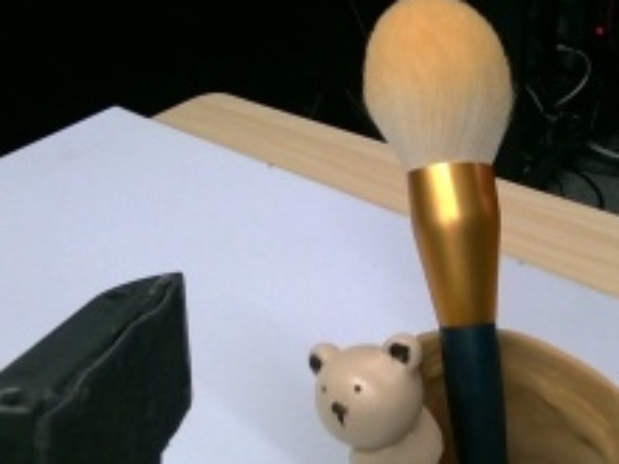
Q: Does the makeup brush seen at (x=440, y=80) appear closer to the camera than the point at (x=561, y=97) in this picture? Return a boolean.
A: True
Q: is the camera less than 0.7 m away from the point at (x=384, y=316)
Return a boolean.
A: True
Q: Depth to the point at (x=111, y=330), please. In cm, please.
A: 7.5 cm
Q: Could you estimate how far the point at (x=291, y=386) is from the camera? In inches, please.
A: 10.9 in
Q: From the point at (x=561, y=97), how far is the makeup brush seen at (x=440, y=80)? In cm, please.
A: 144.9 cm
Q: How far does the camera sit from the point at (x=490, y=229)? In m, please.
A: 0.168 m
